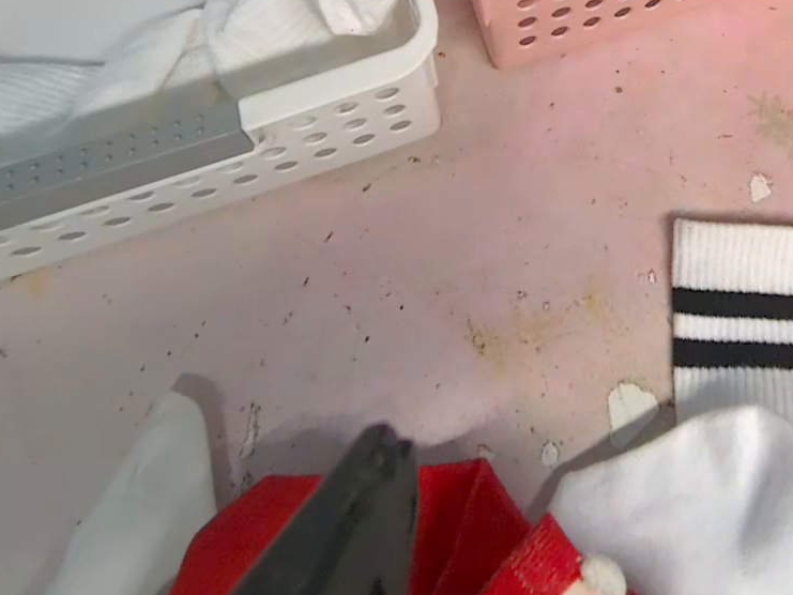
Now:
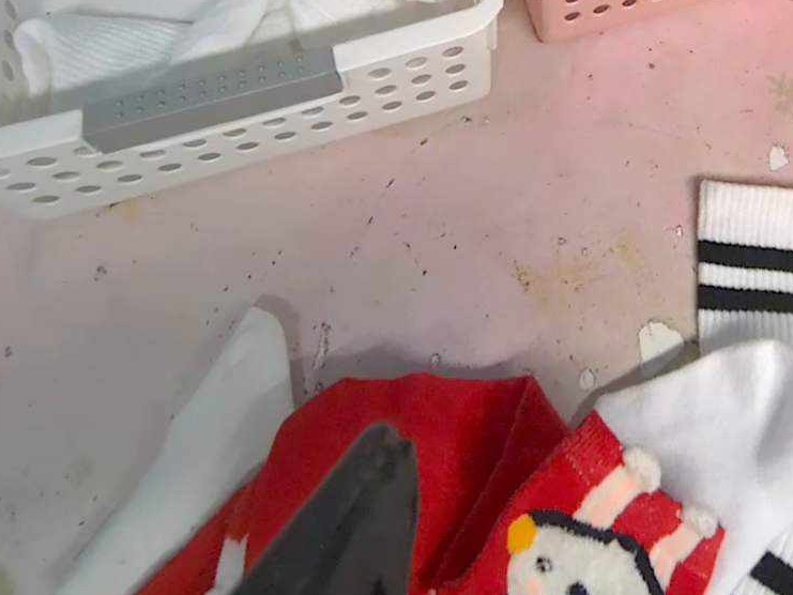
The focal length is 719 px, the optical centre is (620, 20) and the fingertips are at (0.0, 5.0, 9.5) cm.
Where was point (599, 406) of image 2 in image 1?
[564, 486]
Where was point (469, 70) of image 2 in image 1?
[410, 109]
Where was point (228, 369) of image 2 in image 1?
[140, 467]
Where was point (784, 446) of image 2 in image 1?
[771, 532]
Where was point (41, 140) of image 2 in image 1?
out of view
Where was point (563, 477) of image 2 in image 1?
out of view
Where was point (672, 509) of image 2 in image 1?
out of view
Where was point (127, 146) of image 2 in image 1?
[5, 226]
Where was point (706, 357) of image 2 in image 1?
[683, 426]
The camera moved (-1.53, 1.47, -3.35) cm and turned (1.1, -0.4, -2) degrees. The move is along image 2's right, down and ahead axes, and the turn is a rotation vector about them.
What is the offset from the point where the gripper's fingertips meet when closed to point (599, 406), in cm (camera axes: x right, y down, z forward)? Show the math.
Match in image 1: (564, 486)
Lens distortion: small
Without the rotation = (564, 486) rotated by (-1.1, 0.4, 2) degrees = (552, 503)
Parallax in y = 503 - 406 = 97 px
Pixels from centre = 503 - 20 = 483 px
Depth = (focal length * move down - pixels from centre * move ahead) / parallax = (719 * 1.47 - 483 * (-3.35)) / 97 = (1056.93 - (-1618.05)) / 97 = 2674.98 / 97 = 27.6 cm
Right of the camera: about -0.8 cm
Down from the camera: about 13.8 cm
From the fingertips = (right, down, depth) - fingertips = (-0.8, 13.8, 27.6) - (0.0, 5.0, 9.5) = (-0.8, 8.8, 18.1) cm
If I closed now, would that point be between the fingertips? no
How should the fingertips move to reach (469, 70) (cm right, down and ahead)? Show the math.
Match in image 1: (410, 109)
Lens distortion: small
Without the rotation = (410, 109) rotated by (-1.1, 0.4, 2) degrees = (412, 116)
Parallax in x = 412 - 469 = -57 px
Pixels from centre = 412 - 620 = -208 px
Depth = (focal length * move right - pixels from centre * move ahead) / parallax = (719 * (-1.53) - (-208) * (-3.35)) / (-57) = (-1100.07 - 696.8) / (-57) = -1796.87 / (-57) = 31.5 cm
Right of the camera: about -6.6 cm
Down from the camera: about 2.0 cm
From the fingertips = (right, down, depth) - fingertips = (-6.6, 2.0, 31.5) - (0.0, 5.0, 9.5) = (-6.6, -3.0, 22.0) cm
If I closed now, would that point be between the fingertips? no
